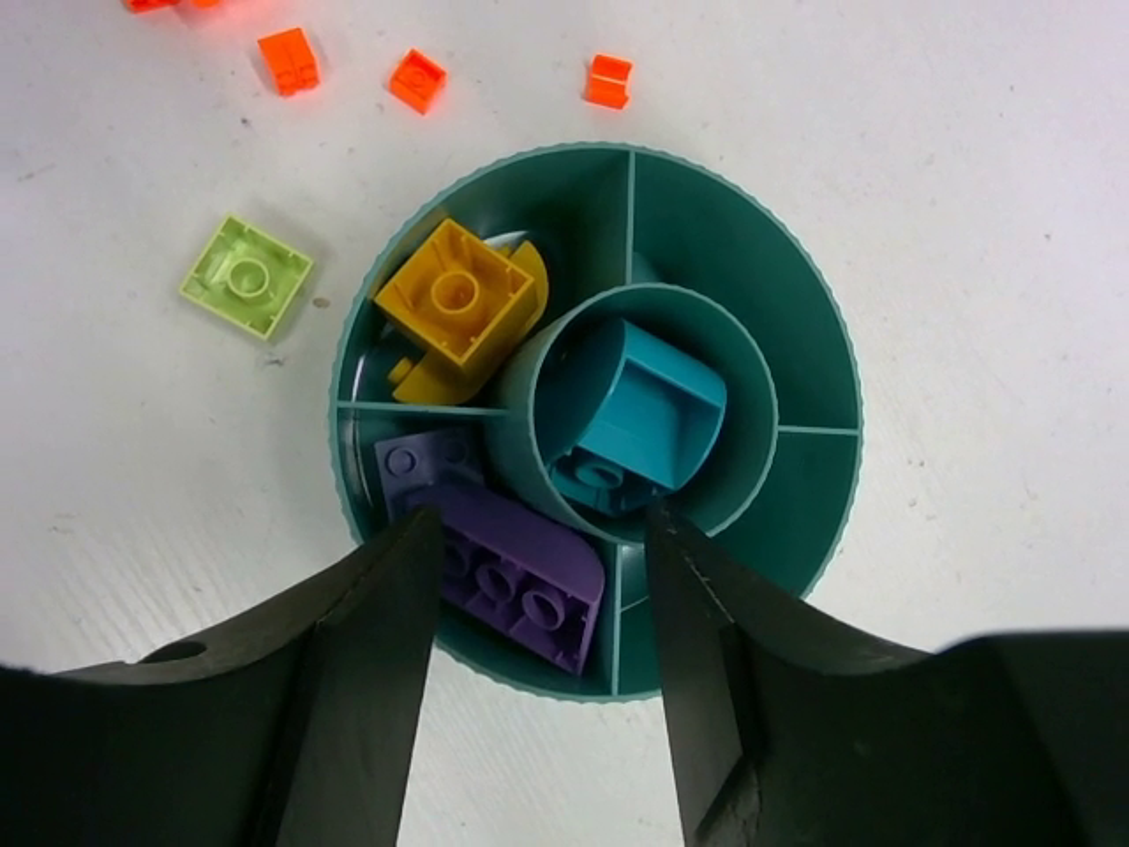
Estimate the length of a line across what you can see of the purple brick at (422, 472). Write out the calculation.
Real size ≈ 3.0 cm
Endpoints: (380, 481), (478, 462)
Size in the image = √((478 - 380)² + (481 - 462)²) = 100 px
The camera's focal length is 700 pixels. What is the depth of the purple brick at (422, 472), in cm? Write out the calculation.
Depth = focal length · real size / size in the image = 700 · 3.0 / 100 = 21.0 cm
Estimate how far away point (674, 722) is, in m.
0.11
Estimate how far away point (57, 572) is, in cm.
23.1
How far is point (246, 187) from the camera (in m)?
0.25
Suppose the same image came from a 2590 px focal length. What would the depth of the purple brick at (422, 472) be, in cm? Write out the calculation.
Depth = focal length · real size / size in the image = 2590 · 3.0 / 100 = 77.7 cm
